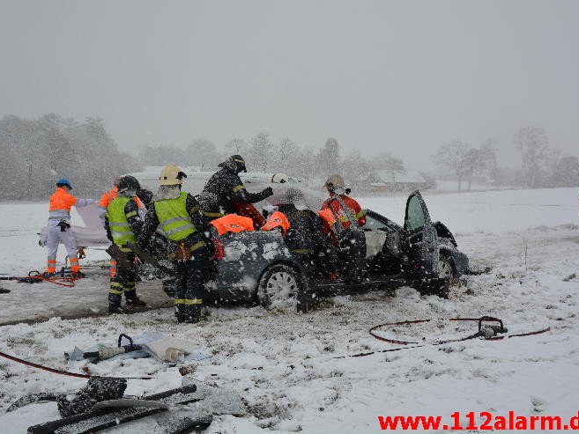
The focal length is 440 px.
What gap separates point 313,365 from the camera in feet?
12.9

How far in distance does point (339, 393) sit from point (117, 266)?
4020 millimetres

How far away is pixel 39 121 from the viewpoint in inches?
2394

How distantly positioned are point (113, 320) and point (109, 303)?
0.63m

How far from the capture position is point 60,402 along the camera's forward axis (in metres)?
2.86

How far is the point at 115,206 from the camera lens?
20.6 ft

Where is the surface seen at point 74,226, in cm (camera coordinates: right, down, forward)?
(-463, 21, 927)

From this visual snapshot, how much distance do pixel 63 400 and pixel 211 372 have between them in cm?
123

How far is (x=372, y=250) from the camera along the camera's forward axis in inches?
260

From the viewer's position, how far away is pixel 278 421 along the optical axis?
2.94 metres

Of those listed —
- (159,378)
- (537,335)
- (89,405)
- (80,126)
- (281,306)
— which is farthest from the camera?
(80,126)

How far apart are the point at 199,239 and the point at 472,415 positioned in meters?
3.55

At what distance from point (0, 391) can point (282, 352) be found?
239 cm

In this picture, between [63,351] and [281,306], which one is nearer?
[63,351]

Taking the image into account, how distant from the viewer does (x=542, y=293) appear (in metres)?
7.00

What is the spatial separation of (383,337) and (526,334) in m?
1.46

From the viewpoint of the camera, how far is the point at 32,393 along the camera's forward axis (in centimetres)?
330

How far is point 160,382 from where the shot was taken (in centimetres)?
356

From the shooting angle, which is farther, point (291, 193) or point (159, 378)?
point (291, 193)

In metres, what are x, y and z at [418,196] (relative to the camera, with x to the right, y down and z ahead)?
(1.98, -0.31, 6.81)

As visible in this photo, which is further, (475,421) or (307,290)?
(307,290)

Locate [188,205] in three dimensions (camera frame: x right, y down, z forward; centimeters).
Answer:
(-127, -14, 545)

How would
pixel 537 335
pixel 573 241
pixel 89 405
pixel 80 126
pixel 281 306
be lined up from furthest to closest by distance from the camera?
pixel 80 126 → pixel 573 241 → pixel 281 306 → pixel 537 335 → pixel 89 405
